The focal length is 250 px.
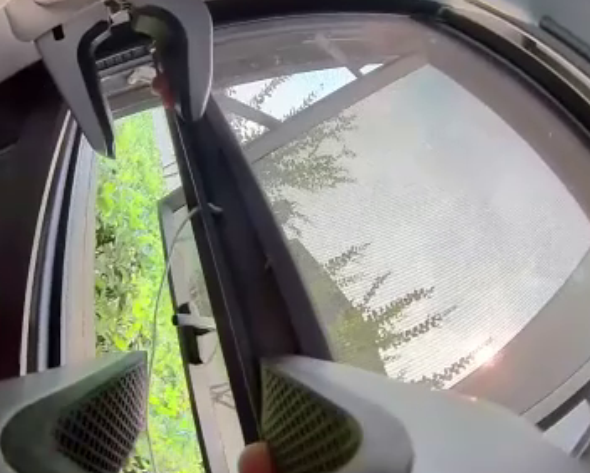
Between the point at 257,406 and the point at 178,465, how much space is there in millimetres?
547

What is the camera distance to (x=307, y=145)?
0.548 meters

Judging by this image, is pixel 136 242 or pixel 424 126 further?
pixel 136 242

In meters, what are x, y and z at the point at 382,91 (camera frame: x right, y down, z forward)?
(0.216, -0.319, 0.554)

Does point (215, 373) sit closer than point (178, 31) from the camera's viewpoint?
No

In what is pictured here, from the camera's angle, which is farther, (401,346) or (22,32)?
(401,346)

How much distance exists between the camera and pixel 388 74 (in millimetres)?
542

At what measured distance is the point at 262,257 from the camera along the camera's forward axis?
0.404 ft

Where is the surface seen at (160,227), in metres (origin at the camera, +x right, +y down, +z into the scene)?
(-0.311, -0.021, 0.535)

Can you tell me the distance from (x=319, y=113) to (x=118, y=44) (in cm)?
42.0

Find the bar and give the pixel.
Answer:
(220,222)

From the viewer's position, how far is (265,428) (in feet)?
0.309

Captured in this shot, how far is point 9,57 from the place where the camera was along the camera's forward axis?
0.169m

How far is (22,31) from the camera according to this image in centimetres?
6.3

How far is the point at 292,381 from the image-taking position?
0.080m

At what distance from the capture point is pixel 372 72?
531 millimetres

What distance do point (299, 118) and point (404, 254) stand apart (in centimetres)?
34.8

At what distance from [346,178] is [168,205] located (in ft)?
1.372
